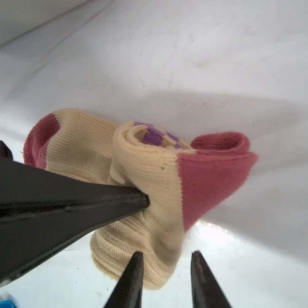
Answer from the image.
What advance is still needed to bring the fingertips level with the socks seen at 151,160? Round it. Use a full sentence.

To be level with the socks seen at 151,160, the gripper must still advance 0.01 m.

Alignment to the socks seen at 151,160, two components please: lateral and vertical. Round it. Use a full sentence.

For a straight-on approach to the socks seen at 151,160, shift the end effector 0.00 m left and 0.05 m up.

